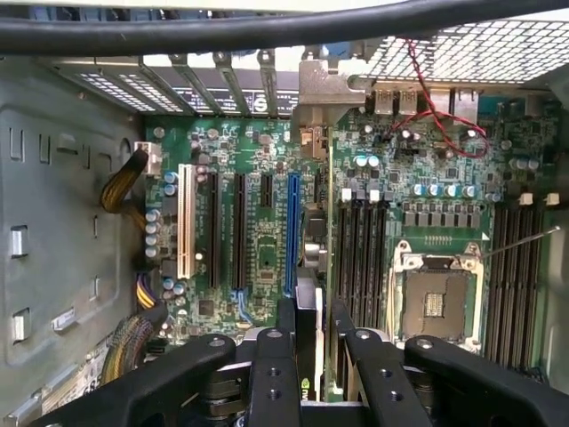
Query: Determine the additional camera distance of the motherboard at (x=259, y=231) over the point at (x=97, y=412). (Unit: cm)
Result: 20.4 centimeters
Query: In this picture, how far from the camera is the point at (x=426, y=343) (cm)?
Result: 10.5 centimeters
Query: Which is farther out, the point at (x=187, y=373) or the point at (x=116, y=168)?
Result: The point at (x=116, y=168)
